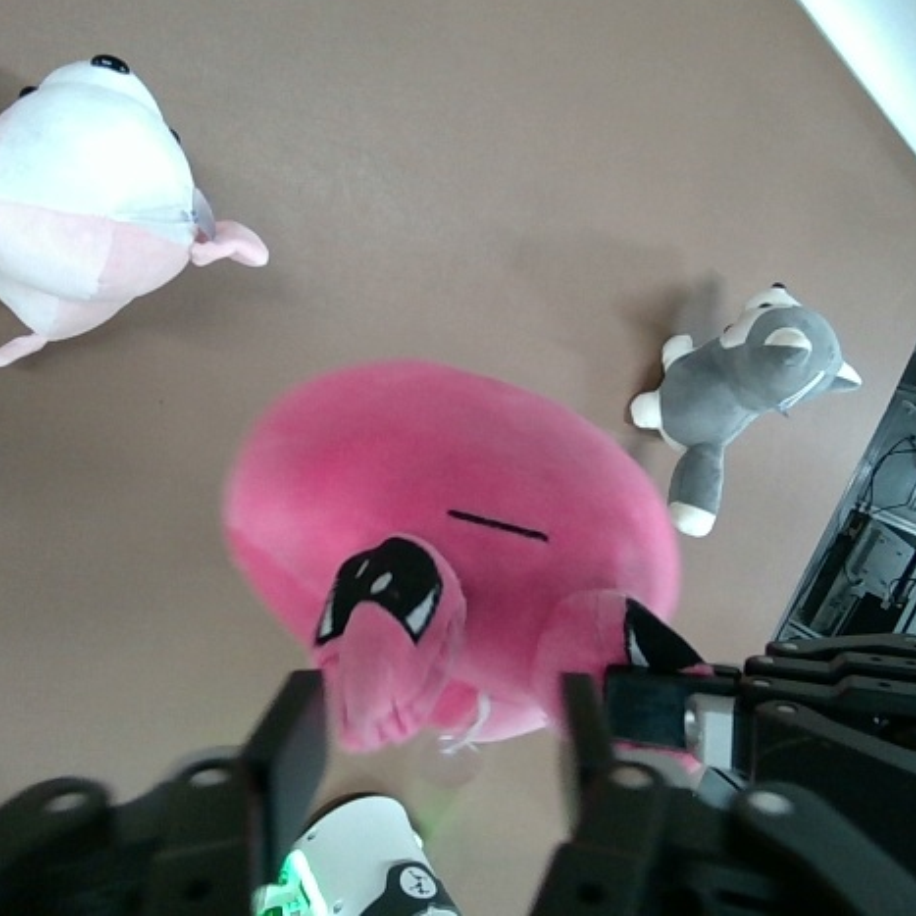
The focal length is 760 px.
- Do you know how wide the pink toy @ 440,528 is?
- approximately 15.2 cm
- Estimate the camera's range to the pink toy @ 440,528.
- approximately 26.5 cm
